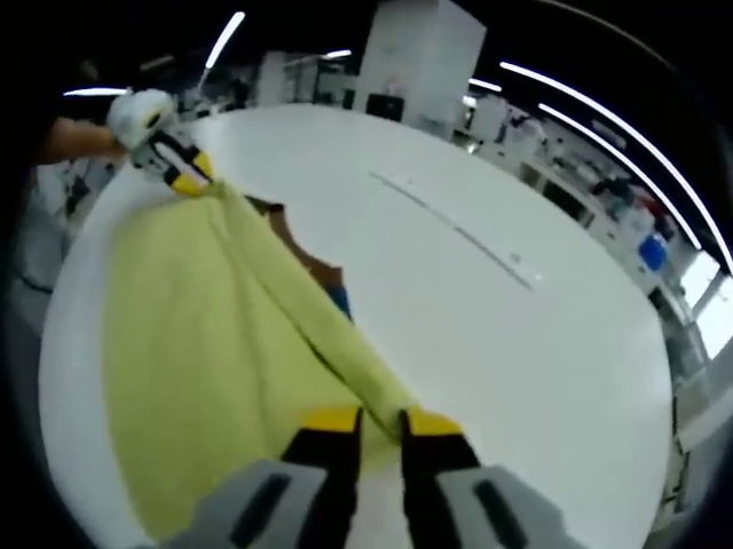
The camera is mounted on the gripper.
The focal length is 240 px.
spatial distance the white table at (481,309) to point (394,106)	265.0 cm
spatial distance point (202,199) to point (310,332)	24.5 cm
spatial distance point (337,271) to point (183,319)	12.4 cm
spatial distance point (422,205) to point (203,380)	31.3 cm
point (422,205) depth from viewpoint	31.0 cm
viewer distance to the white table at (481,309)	19.4 cm
